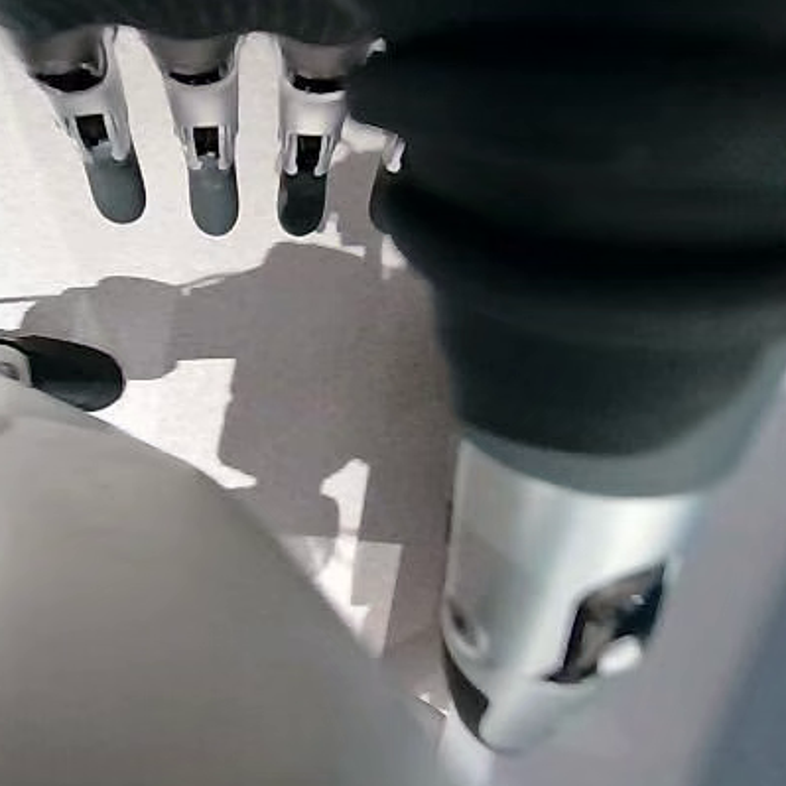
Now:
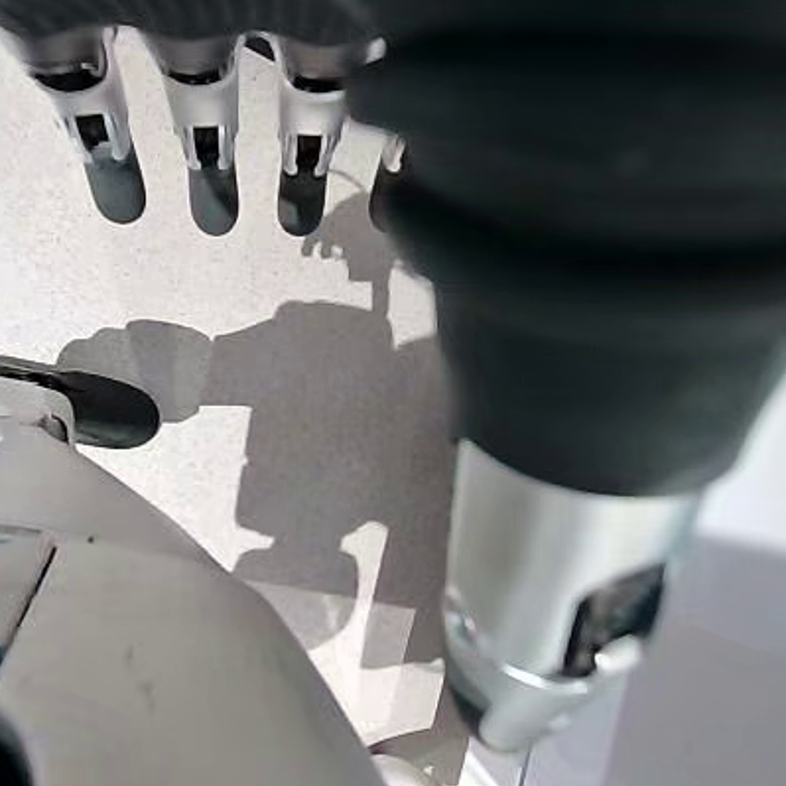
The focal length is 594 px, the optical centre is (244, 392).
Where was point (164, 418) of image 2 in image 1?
[133, 377]
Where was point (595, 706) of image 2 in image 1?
hidden
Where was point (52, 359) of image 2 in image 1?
[9, 325]
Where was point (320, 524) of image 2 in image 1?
[301, 470]
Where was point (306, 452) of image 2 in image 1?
[279, 398]
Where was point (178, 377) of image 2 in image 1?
[141, 332]
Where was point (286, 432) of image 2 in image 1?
[258, 380]
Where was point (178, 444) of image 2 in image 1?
[149, 401]
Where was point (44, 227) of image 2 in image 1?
out of view
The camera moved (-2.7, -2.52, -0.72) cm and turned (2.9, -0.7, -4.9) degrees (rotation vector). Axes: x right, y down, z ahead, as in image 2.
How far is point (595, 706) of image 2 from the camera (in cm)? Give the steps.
Match in image 1: hidden, so can't triangulate
Estimated depth: about 52.2 cm
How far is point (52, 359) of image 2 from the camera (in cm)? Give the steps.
Match in image 1: (9, 325)
Lens distortion: small
With the camera's turn undone = (9, 325) rotated by (-2.9, 0.7, 4.9) degrees = (24, 336)
Parallax in x = 24 - 52 = -28 px
Pixels from centre = 24 - 244 = -220 px
Depth = (focal length * move right - pixels from centre * move ahead) / parallax = (594 * (-2.7) - (-220) * (-0.72)) / (-28) = (-1603.8 - 158.4) / (-28) = -1762.2 / (-28) = 62.9 cm
